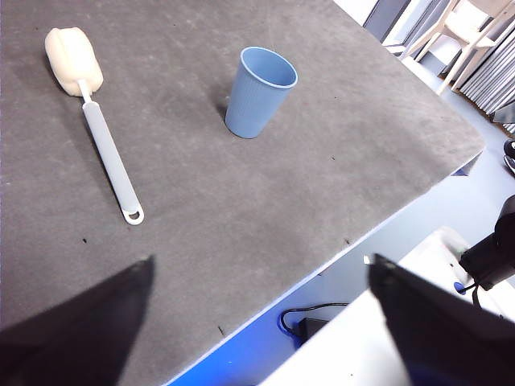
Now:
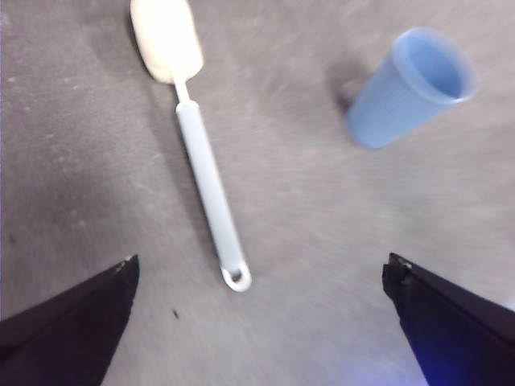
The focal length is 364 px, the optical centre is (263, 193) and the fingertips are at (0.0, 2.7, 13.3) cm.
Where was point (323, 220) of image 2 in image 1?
[207, 182]
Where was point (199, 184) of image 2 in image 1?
[102, 156]
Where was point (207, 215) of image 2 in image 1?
[109, 177]
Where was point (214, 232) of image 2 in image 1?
[115, 187]
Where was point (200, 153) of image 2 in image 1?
[102, 134]
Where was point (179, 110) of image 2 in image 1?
[84, 107]
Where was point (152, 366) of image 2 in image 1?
[65, 272]
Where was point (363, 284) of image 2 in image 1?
[240, 222]
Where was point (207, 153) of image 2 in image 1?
[107, 135]
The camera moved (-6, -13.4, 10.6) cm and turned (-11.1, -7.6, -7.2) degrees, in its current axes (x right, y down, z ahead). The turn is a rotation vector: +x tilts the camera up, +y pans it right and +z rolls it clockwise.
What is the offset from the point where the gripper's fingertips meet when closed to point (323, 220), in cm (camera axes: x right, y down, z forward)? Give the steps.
Match in image 1: (207, 182)
Lens distortion: small
Without the rotation = (207, 182) rotated by (11.1, 7.6, 7.2) degrees = (261, 107)
Shift in y = 107 - 220 = -113 px
Pixels from centre = 107 - 193 = -86 px
Depth = (focal length × move down - pixels from centre × move ahead) / shift = (364 × (-13.4) - (-86) × 10.6) / (-113) = (-4877.6 - (-911.6)) / (-113) = -3966 / (-113) = 35.1 cm
Right of the camera = (x - centre x) × depth / focal length = (323 - 263) × 35.1 / 364 = 5.8 cm
Down from the camera = (y - centre y) × depth / focal length = (220 - 193) × 35.1 / 364 = 2.6 cm
Offset = (right, down, depth) - fingertips = (5.8, 2.6, 35.1) - (0.0, 2.7, 13.3) = (5.8, -0.1, 21.8) cm
Would closing now pinch that exact spot? no
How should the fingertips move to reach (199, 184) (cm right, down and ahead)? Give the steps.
Match in image 1: (102, 156)
Lens distortion: small
Without the rotation = (102, 156) rotated by (11.1, 7.6, 7.2) degrees = (161, 69)
Shift in y = 69 - 184 = -115 px
Pixels from centre = 69 - 193 = -124 px
Depth = (focal length × move down - pixels from centre × move ahead) / shift = (364 × (-13.4) - (-124) × 10.6) / (-115) = (-4877.6 - (-1314.4)) / (-115) = -3563.2 / (-115) = 31.0 cm
Right of the camera = (x - centre x) × depth / focal length = (199 - 263) × 31.0 / 364 = -5.5 cm
Down from the camera = (y - centre y) × depth / focal length = (184 - 193) × 31.0 / 364 = -0.8 cm
Offset = (right, down, depth) - fingertips = (-5.5, -0.8, 31.0) - (0.0, 2.7, 13.3) = (-5.5, -3.5, 17.7) cm
Would closing now pinch that exact spot? no
